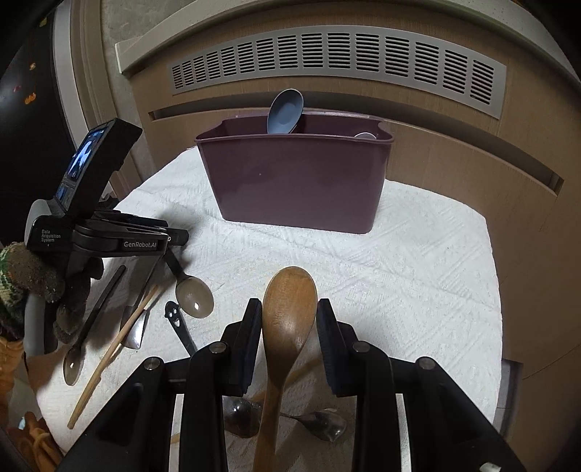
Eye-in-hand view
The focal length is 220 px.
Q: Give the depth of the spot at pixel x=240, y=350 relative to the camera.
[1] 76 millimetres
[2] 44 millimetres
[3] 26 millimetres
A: [1]
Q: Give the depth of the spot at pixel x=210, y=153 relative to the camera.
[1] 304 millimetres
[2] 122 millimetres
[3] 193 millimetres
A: [3]
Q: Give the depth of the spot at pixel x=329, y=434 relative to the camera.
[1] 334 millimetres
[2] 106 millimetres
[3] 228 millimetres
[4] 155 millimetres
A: [2]
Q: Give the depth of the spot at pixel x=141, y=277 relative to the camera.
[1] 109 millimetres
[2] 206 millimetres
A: [2]
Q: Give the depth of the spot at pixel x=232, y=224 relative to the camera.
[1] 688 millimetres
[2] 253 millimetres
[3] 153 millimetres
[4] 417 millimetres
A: [2]
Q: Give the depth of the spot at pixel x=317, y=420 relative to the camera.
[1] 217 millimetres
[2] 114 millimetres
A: [2]
